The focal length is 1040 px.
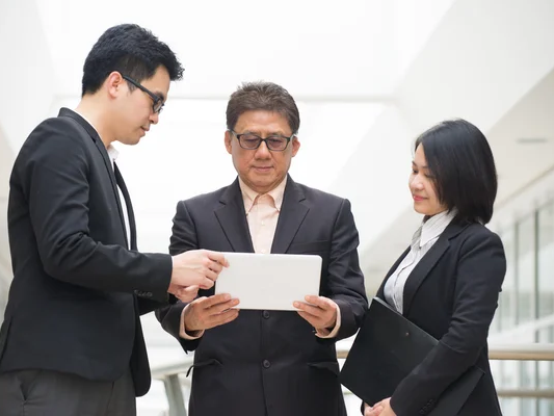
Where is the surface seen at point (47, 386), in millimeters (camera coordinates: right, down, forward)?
(-749, 582, 3399)

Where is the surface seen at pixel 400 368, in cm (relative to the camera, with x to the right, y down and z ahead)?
(46, 60, 388)

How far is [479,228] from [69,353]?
1.57 m

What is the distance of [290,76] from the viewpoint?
1397 centimetres

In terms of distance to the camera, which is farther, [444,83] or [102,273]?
[444,83]

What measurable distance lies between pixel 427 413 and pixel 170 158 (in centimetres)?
1468

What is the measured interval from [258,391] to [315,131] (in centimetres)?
1307

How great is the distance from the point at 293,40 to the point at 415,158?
9.92m

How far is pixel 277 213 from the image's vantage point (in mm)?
4383

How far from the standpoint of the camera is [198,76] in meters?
13.9

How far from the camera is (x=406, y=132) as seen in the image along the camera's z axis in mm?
15358

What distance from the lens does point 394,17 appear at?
44.5 ft

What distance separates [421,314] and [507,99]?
753 cm

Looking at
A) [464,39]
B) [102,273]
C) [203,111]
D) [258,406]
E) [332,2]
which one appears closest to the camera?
[102,273]

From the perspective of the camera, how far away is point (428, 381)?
3699mm

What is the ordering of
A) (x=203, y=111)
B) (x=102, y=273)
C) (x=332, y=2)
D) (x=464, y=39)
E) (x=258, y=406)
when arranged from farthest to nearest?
(x=203, y=111), (x=332, y=2), (x=464, y=39), (x=258, y=406), (x=102, y=273)

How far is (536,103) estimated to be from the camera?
10.8 metres

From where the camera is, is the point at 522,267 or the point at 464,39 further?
the point at 522,267

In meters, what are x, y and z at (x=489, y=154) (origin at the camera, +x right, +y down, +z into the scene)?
(0.80, -0.20, 3.96)

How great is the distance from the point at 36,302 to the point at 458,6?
8.15 m

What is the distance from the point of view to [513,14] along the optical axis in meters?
10.1

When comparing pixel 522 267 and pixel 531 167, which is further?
pixel 522 267

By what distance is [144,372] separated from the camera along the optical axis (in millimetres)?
3782
